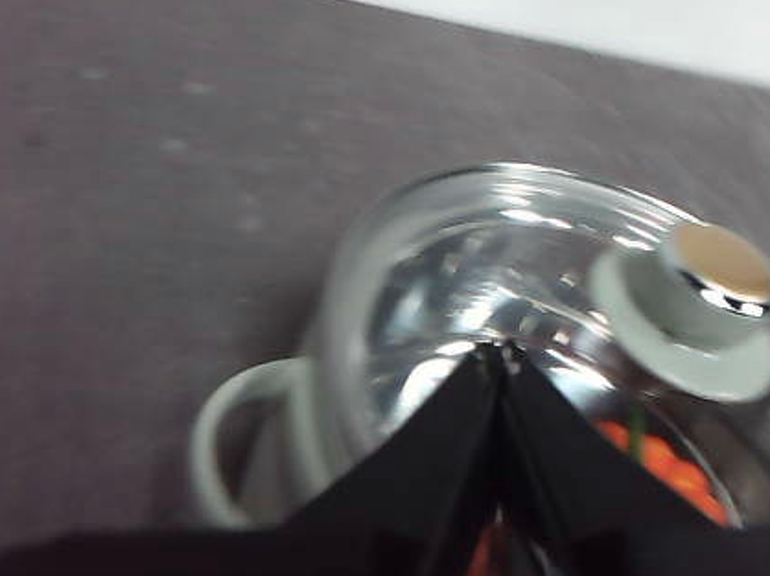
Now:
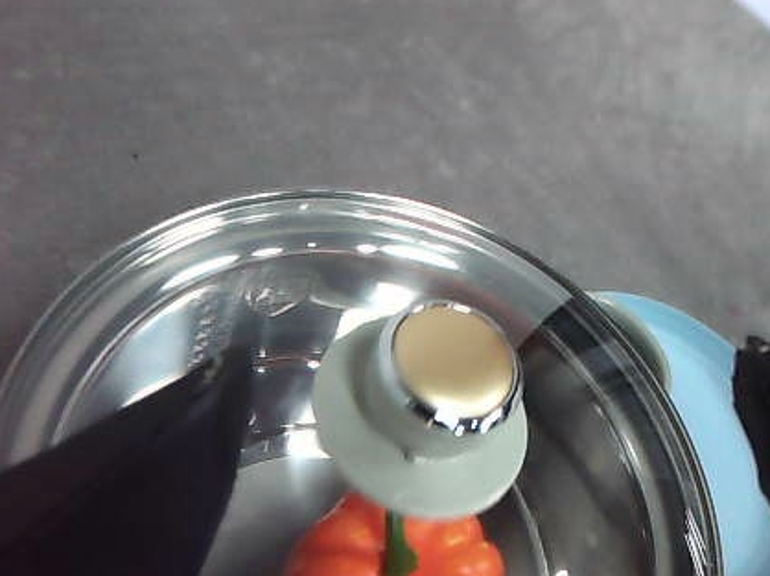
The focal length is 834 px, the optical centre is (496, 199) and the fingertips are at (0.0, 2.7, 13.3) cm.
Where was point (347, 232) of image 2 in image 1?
[605, 222]
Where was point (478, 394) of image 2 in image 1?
[742, 288]
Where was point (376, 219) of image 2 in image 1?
[629, 216]
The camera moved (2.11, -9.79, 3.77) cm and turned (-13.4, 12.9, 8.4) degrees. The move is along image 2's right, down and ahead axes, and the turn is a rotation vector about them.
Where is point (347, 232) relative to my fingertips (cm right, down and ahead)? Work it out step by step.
Match in image 1: (605, 222)
Lens distortion: small
Without the rotation = (605, 222) rotated by (13.4, -12.9, -8.4) degrees = (404, 22)
Disparity in y = 22 - 232 = -210 px
Pixels from centre = 22 - 199 = -177 px
Depth = (focal length × move down - pixels from centre × move ahead) / disparity = (834 × (-9.79) - (-177) × 3.77) / (-210) = (-8164.86 - (-667.29)) / (-210) = -7497.57 / (-210) = 35.7 cm
Right of the camera = (x - centre x) × depth / focal length = (347 - 496) × 35.7 / 834 = -6.4 cm
Down from the camera = (y - centre y) × depth / focal length = (232 - 199) × 35.7 / 834 = 1.4 cm
Offset = (right, down, depth) - fingertips = (-6.4, 1.4, 35.7) - (0.0, 2.7, 13.3) = (-6.4, -1.3, 22.4) cm
Between the fingers? no
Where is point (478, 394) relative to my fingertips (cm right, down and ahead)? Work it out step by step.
Match in image 1: (742, 288)
Lens distortion: small
Without the rotation = (742, 288) rotated by (13.4, -12.9, -8.4) degrees = (544, 70)
Disparity in y = 70 - 394 = -324 px
Pixels from centre = 70 - 199 = -129 px
Depth = (focal length × move down - pixels from centre × move ahead) / disparity = (834 × (-9.79) - (-129) × 3.77) / (-324) = (-8164.86 - (-486.33)) / (-324) = -7678.53 / (-324) = 23.7 cm
Right of the camera = (x - centre x) × depth / focal length = (478 - 496) × 23.7 / 834 = -0.5 cm
Down from the camera = (y - centre y) × depth / focal length = (394 - 199) × 23.7 / 834 = 5.5 cm
Offset = (right, down, depth) - fingertips = (-0.5, 5.5, 23.7) - (0.0, 2.7, 13.3) = (-0.5, 2.8, 10.4) cm
Between the fingers? no
